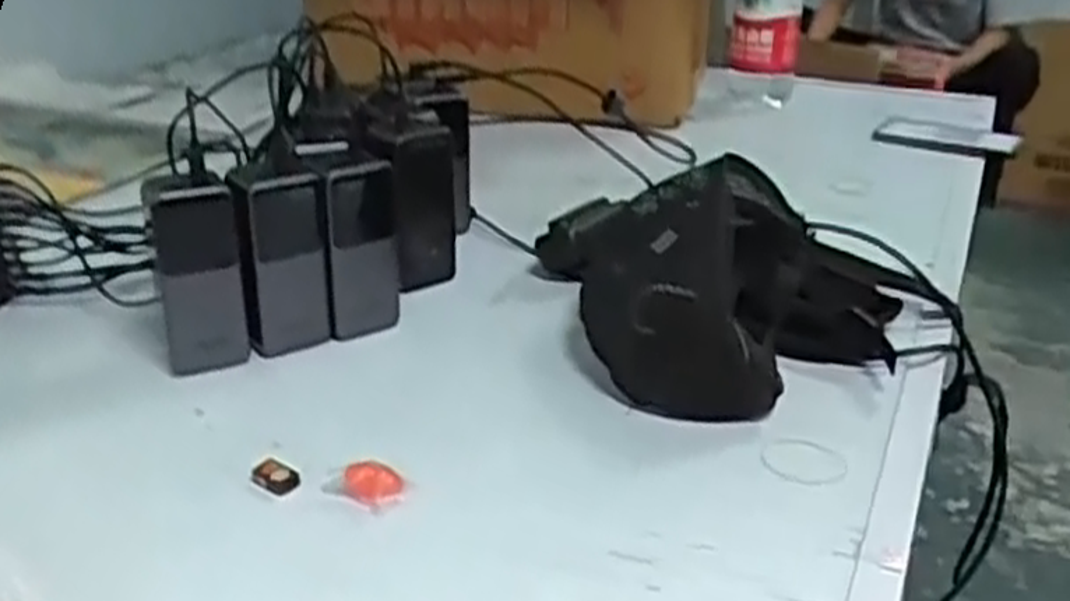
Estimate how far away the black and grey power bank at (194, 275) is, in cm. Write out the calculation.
Opposite edges: (184, 174), (216, 369)
Physical span ≈ 13.6 cm
Span in pixels = √((216 − 184)² + (369 − 174)²) = 198 px
Focal length ≈ 1090 px
Depth = focal length × physical span / span in pixels = 1090 × 13.6 / 198 = 74.9 cm
